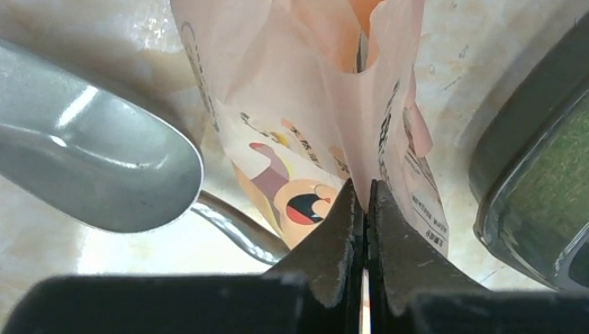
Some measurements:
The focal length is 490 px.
**What is the distance between the camera and the spot at pixel (438, 255), in metres?**
Roughly 0.088 meters from the viewpoint.

**Tell me how far into the scene the spot at pixel (275, 177) sits, measured from the camera. Give it in metres.**
Approximately 0.193 meters.

**Depth reading at the spot at pixel (582, 177), in metres?**
Close to 0.280 meters.

**From this vantage point, how far off is the spot at pixel (162, 47), in metres?**
It's roughly 0.282 meters from the lens.

**How far off is the spot at pixel (456, 198) from whoever took this picture, in metres?**
That's 0.405 meters.

